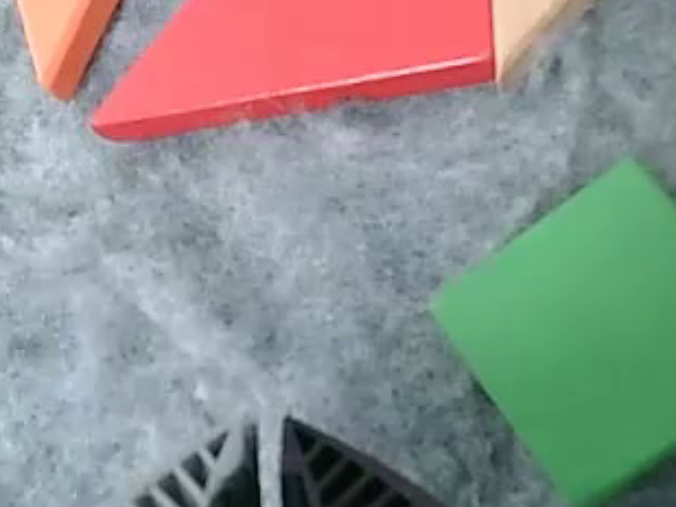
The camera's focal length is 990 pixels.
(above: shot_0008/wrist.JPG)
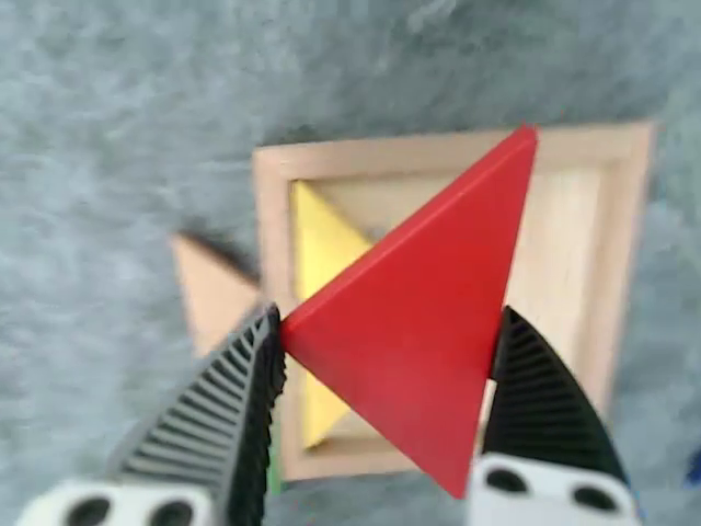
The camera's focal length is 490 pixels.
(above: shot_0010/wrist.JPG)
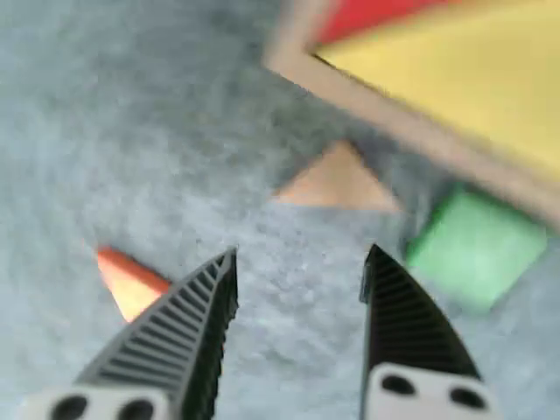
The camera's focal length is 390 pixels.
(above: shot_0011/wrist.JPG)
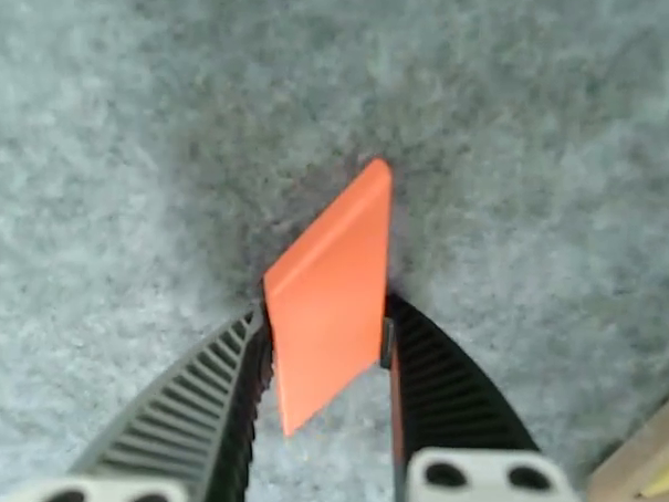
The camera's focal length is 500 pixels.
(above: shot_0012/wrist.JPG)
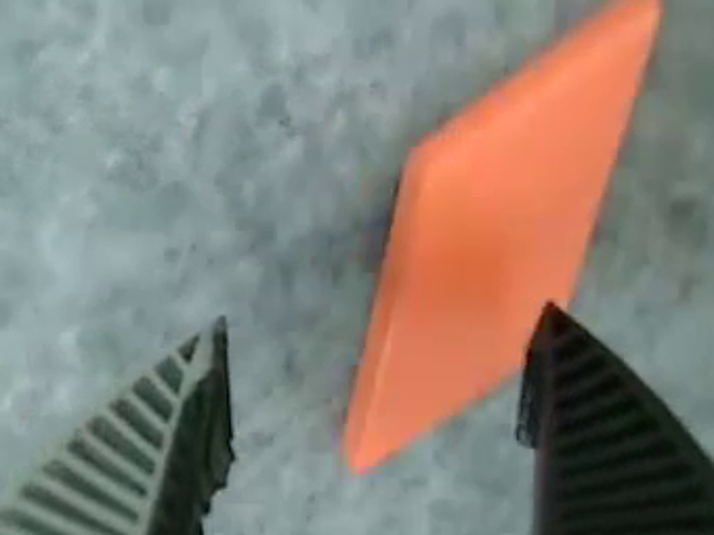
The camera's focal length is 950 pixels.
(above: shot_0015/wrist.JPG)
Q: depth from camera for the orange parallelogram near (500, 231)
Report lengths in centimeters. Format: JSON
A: {"result_cm": 12.9}
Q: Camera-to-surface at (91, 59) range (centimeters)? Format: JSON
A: {"result_cm": 12.0}
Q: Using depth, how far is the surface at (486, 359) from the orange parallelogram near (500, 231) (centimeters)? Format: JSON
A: {"result_cm": 2.2}
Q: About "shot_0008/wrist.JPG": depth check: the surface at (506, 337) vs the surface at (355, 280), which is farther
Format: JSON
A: {"result": "surface at (355, 280)"}
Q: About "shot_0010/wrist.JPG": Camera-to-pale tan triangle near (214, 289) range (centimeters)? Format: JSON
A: {"result_cm": 15.9}
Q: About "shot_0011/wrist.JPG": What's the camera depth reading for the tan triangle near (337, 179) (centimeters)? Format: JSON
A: {"result_cm": 14.6}
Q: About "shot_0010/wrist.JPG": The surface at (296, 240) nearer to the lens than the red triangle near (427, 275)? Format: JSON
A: {"result": false}
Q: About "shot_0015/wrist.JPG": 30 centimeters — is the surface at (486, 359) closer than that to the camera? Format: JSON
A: {"result": true}
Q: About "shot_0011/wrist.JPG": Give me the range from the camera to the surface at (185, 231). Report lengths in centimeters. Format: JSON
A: {"result_cm": 16.8}
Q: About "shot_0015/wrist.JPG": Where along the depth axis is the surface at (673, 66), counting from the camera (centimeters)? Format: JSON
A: {"result_cm": 13.0}
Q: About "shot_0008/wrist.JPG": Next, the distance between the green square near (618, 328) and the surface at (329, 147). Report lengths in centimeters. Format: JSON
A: {"result_cm": 5.4}
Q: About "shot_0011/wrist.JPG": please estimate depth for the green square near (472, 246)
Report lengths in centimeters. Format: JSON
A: {"result_cm": 14.0}
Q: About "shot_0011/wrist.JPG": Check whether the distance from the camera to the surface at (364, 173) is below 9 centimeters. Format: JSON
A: {"result": false}
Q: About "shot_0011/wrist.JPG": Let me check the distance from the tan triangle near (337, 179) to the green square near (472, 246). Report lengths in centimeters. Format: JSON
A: {"result_cm": 5.3}
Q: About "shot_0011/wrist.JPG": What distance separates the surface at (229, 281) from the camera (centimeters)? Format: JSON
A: {"result_cm": 11.7}
